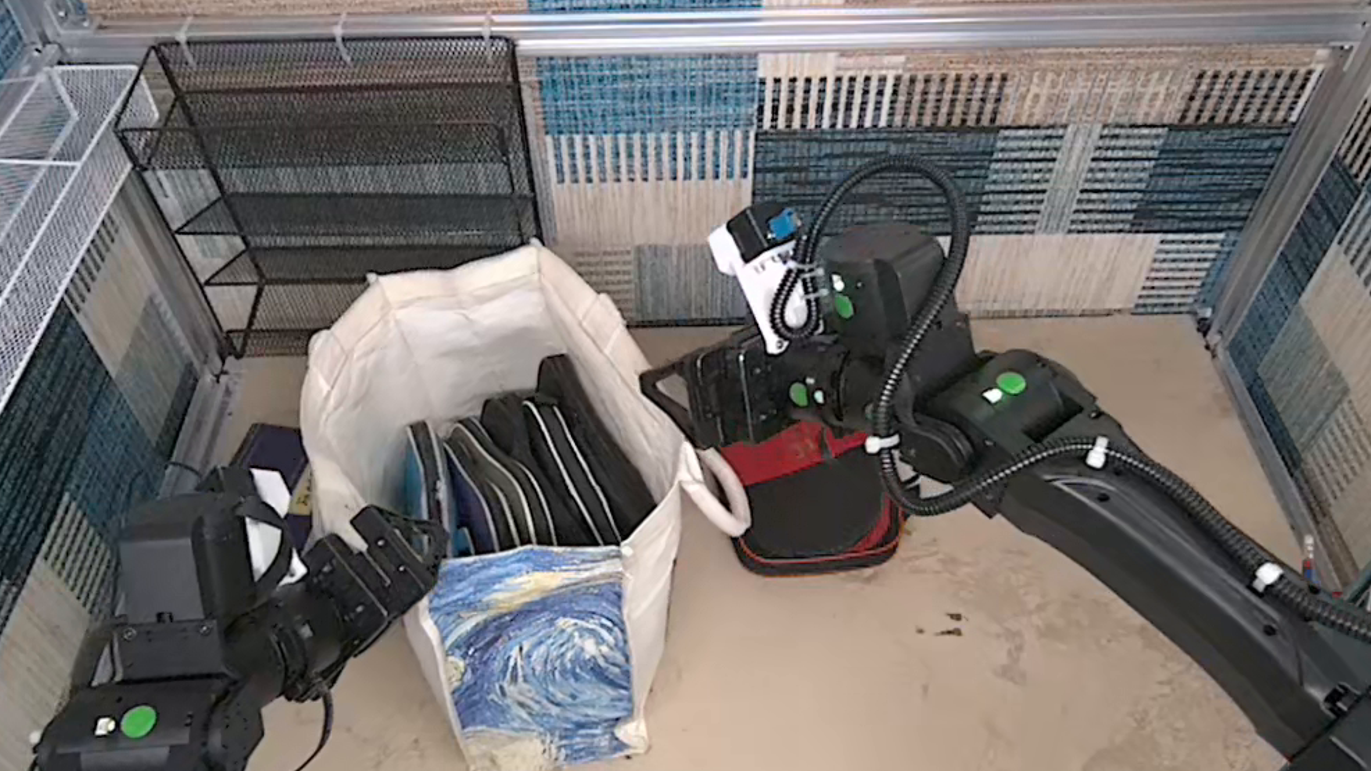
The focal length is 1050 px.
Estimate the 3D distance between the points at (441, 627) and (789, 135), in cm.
62.1
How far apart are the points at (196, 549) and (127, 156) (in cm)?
51.2
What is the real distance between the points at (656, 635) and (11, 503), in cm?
56.5
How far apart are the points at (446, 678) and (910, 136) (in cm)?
70.5
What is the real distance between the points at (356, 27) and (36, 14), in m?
0.271
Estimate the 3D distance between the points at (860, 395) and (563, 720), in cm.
40.1
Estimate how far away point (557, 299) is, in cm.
89.9
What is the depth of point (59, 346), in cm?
97.6
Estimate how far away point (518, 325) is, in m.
0.945
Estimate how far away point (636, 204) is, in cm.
114.1
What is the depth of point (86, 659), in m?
0.530
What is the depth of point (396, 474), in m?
0.973
